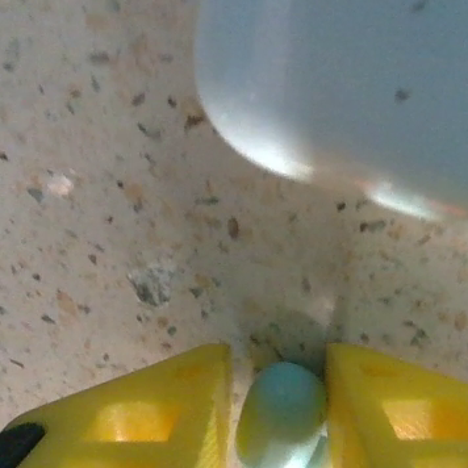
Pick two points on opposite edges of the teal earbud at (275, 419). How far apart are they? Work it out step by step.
Real span ≈ 1.4 cm
Edge pixels: (242, 410), (323, 434)
Apparent span = sqrt((323 - 242)^2 + (434 - 410)^2) = 84 px
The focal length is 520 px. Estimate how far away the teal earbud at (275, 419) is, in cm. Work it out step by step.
Distance from the camera = focal length * real span / apparent span = 520 * 1.4 / 84 = 8.7 cm
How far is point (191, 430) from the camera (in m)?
0.062
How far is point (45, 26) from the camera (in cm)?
7.7
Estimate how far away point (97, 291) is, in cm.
9.5
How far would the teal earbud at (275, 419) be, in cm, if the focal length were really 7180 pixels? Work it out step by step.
Distance from the camera = focal length * real span / apparent span = 7180 * 1.4 / 84 = 119.7 cm
